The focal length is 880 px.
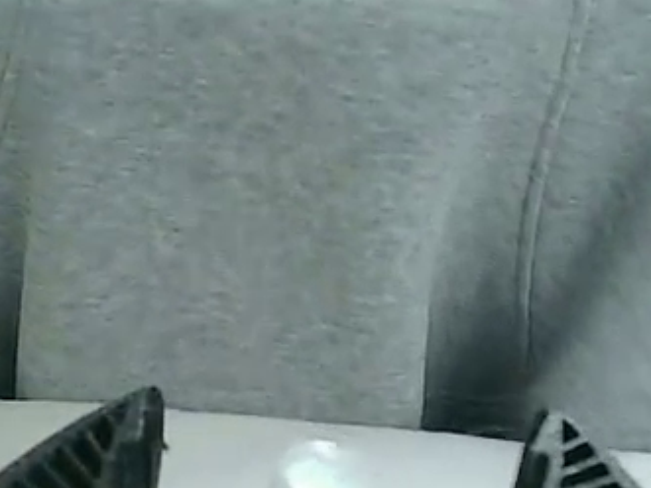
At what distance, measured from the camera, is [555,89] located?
349mm

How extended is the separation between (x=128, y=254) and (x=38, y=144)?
6.3cm

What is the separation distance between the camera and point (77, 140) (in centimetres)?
36.7

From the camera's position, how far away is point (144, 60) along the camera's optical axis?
0.344 meters

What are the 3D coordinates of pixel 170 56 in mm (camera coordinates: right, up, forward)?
(-60, 73, 342)

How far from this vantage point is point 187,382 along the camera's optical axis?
0.426m

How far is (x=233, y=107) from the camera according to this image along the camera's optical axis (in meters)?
0.352

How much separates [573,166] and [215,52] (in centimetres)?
14.9

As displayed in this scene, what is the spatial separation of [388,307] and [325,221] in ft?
0.164

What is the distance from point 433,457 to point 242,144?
0.166 meters

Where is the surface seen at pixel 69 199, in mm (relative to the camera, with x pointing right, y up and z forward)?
(-112, 20, 382)

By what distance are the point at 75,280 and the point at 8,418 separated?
0.075 m

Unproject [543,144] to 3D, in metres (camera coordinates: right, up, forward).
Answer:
(0.085, 0.039, 0.362)

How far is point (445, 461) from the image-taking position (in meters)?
0.404

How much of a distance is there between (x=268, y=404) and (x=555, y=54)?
0.203 m

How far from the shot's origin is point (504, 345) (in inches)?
16.46

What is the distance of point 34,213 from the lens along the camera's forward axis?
1.273ft

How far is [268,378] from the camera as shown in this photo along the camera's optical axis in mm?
419
